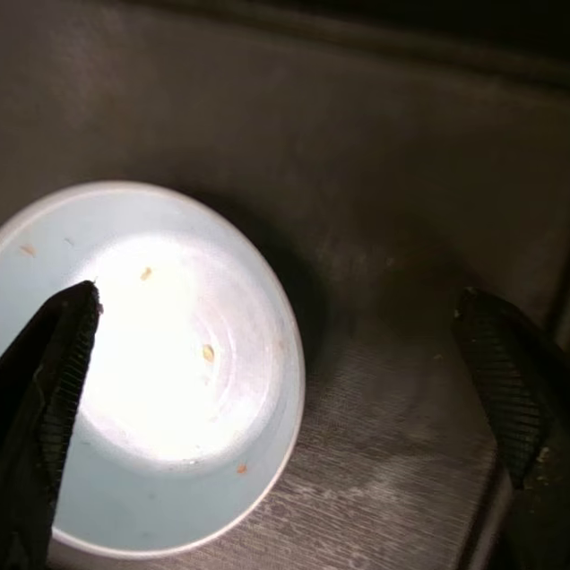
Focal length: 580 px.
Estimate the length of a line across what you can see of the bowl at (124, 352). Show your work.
Actual size ≈ 13.1 cm
Edges: (18, 214), (247, 512)
Apparent size = √((247 − 18)² + (512 − 214)²) = 376 px
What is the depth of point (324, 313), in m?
0.22
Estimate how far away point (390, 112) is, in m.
0.21
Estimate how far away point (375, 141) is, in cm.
21.2
